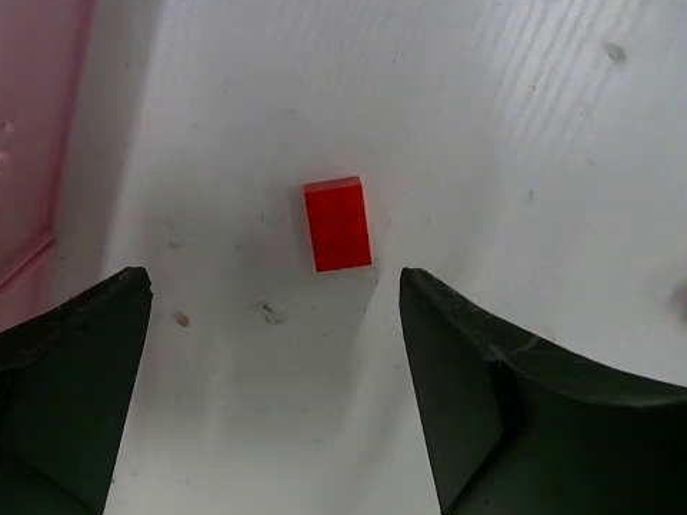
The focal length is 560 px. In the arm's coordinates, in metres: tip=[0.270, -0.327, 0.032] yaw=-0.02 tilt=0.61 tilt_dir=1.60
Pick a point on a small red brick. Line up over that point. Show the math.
Small red brick: at (339, 221)
Spot straight below the gripper: (274, 257)
Error right in the picture ≈ 0.019 m
Error up in the picture ≈ 0.013 m
Picture right, in the arm's axes = (cos(yaw), sin(yaw)) = (cos(-0.02), sin(-0.02)) = (1.000, -0.020)
Picture up, in the arm's axes = (-sin(yaw), cos(yaw)) = (0.020, 1.000)
Move = error right * picture right + error up * picture up = 0.019 * (1.000, -0.020) + 0.013 * (0.020, 1.000) = (0.019, 0.013) m
New position = tip + move = (0.270, -0.327) + (0.019, 0.013) = (0.289, -0.314) m
Length of the move = sqrt(0.019^2 + 0.013^2) = 0.023 m
Lined up before the move (within 0.02 m)? 0.023 >= 0.02, so no
